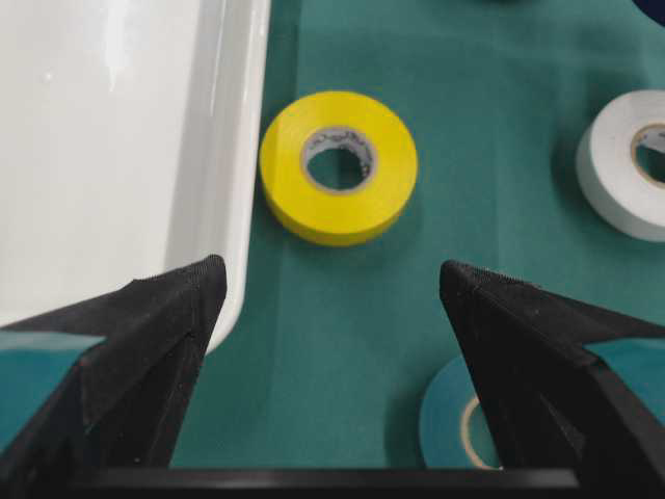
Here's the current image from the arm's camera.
Query: Camera distance of the spot at (565, 40), in millimeters?
Result: 364mm.
Query: Distance of the spot at (268, 276) from the lens, in millimeters?
Result: 306mm.
Query: Looking from the camera, how much further away is the spot at (626, 233) than the spot at (83, 432), in millimeters?
Result: 231mm.
Query: Is the separation between the spot at (420, 231) and the camera under 200mm? (yes/no)
Result: No.
Query: What's the camera depth reading for the spot at (19, 284), in millimeters?
Result: 295mm.
